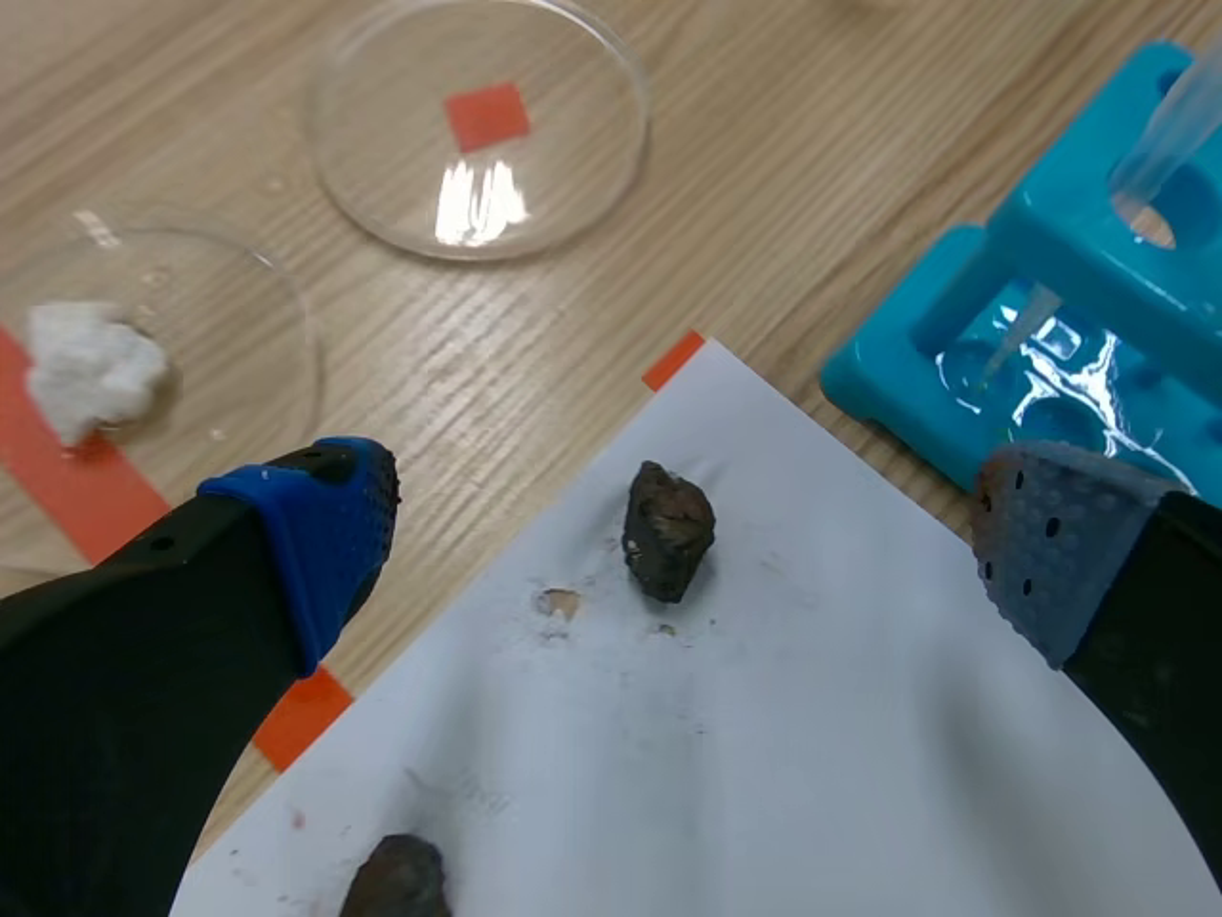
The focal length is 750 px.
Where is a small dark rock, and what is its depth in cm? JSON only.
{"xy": [669, 532], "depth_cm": 14.9}
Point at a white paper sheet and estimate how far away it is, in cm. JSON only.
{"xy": [804, 765], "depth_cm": 15.4}
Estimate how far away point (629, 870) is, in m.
0.147
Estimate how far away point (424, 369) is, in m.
0.182
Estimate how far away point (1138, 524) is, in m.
0.083
